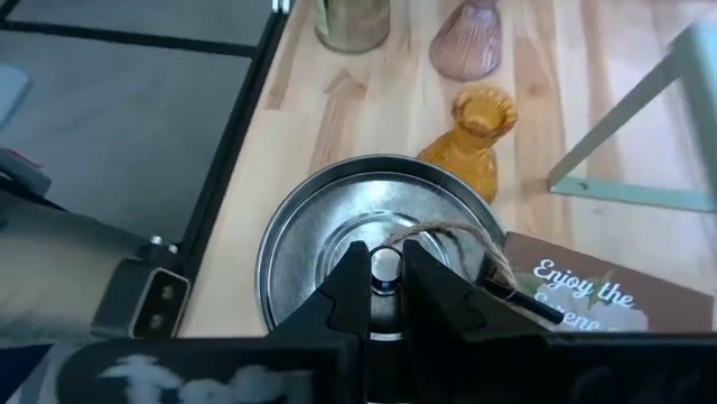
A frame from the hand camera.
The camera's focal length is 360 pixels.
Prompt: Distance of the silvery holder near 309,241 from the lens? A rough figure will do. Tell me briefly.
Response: The depth of the silvery holder near 309,241 is 0.12 m.

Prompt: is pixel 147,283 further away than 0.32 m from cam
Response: No.

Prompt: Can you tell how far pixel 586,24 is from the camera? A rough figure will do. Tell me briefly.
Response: The camera's distance to pixel 586,24 comes out to 0.37 m.

